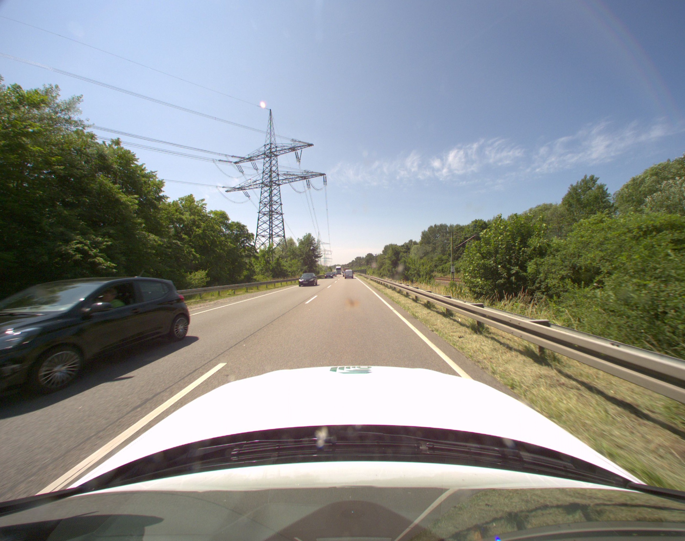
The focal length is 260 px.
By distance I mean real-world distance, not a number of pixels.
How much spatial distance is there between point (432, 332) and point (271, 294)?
14446mm

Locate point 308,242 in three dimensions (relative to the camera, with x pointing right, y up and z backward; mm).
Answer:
(-8888, 6093, -59123)

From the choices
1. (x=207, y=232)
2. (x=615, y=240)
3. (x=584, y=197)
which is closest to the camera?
(x=615, y=240)

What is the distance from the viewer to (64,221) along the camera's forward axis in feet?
40.5

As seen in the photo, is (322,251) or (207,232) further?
(322,251)

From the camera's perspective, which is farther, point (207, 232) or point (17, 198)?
point (207, 232)

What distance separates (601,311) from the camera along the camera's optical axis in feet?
15.3

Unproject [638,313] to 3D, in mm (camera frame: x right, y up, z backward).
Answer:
(5608, -841, -4943)

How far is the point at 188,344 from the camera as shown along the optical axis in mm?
5474

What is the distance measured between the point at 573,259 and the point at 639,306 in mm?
5267

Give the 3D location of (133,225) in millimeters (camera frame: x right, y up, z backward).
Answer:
(-13208, 2633, -15837)

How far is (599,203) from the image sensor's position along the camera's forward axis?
41.9m

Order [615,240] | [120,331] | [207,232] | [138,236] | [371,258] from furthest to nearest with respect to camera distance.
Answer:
[371,258], [207,232], [138,236], [615,240], [120,331]

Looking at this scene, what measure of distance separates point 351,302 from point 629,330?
28.9ft

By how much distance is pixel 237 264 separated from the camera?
115 ft

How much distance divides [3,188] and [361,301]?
1778cm

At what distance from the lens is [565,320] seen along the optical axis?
20.5ft

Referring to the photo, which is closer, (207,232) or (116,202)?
(116,202)

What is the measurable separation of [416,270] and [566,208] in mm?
35734

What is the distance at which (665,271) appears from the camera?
456 cm

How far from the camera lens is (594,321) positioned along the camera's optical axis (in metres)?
4.57

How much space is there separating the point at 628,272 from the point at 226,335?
882 cm

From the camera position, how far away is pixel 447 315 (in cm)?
786
